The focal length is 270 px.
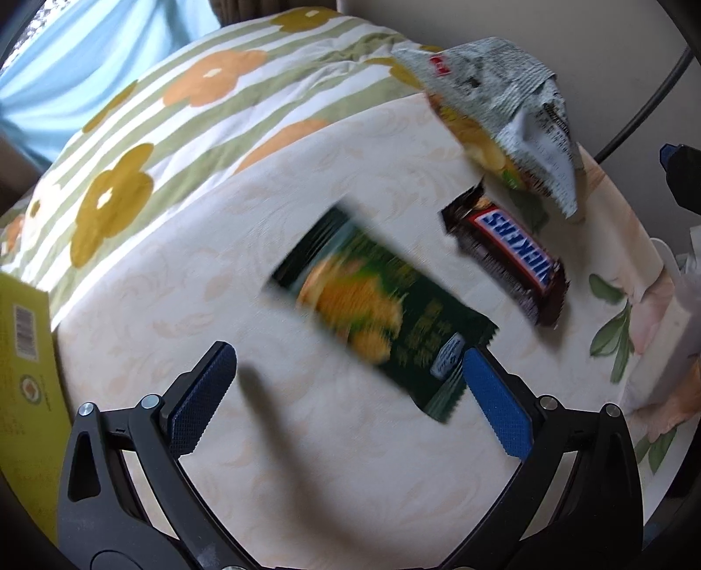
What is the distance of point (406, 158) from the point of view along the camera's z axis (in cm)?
14.9

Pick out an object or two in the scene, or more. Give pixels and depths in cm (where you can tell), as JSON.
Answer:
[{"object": "crinkled grey chip bag", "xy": [504, 110], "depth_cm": 9.1}, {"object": "yellow box", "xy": [26, 351]}, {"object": "striped flower blanket", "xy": [145, 145], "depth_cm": 42.4}, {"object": "green snack packet", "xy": [386, 311], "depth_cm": 11.3}]

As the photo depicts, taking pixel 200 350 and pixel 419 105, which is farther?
pixel 419 105

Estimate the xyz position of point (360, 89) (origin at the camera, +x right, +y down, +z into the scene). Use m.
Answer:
(0.018, -0.290, 0.370)

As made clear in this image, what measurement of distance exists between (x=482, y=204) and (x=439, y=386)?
89 millimetres

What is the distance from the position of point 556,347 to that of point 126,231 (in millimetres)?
569

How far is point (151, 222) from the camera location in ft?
1.169

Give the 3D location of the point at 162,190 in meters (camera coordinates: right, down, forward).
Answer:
(-0.333, -0.138, 0.382)

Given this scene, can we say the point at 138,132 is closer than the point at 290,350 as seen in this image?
No

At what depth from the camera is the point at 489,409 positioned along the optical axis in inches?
3.12

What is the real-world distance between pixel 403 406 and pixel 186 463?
11.7 centimetres

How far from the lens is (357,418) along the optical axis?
0.340 ft

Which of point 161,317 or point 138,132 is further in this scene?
point 138,132

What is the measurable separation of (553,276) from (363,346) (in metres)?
0.099

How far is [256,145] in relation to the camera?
1.244ft

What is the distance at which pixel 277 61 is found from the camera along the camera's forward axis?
0.494 meters

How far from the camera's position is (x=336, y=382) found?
11.0 cm

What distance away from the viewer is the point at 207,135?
421 millimetres
